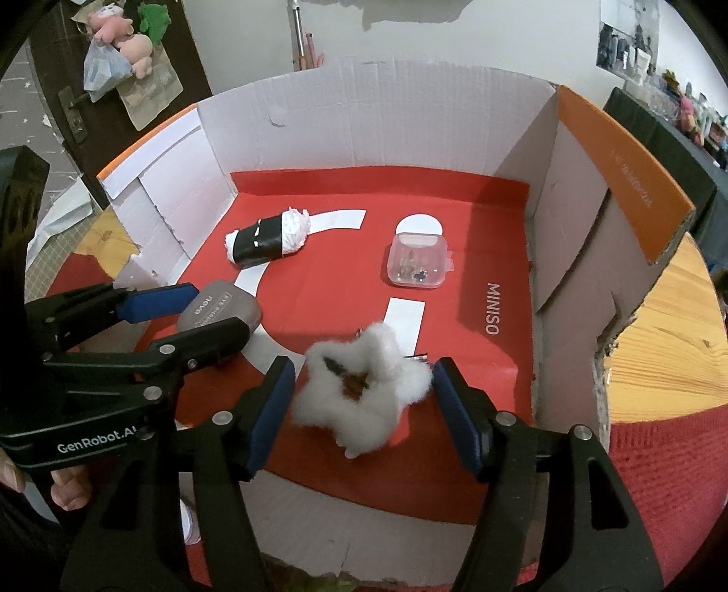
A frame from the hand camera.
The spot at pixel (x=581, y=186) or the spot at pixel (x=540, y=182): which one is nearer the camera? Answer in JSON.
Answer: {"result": "spot at pixel (x=581, y=186)"}
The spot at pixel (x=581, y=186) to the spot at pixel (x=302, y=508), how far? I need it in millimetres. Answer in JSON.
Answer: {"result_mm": 201}
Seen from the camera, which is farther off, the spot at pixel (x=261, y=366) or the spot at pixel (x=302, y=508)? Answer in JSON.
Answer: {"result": "spot at pixel (x=261, y=366)"}
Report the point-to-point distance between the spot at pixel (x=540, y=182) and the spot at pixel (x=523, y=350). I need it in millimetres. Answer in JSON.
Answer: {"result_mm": 115}
